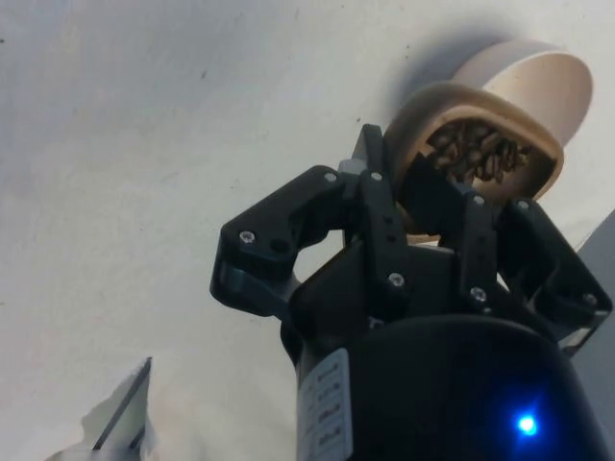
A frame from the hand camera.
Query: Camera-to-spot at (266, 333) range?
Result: 60.9 cm
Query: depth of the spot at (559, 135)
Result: 47.1 cm
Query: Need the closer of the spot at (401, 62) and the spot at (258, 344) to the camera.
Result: the spot at (401, 62)
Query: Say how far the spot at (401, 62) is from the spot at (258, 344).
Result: 32.8 cm
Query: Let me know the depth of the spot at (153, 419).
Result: 64.5 cm
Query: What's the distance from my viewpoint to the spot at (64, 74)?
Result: 35.2 cm
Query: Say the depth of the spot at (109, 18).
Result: 33.9 cm
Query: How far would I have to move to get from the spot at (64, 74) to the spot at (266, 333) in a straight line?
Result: 33.9 cm
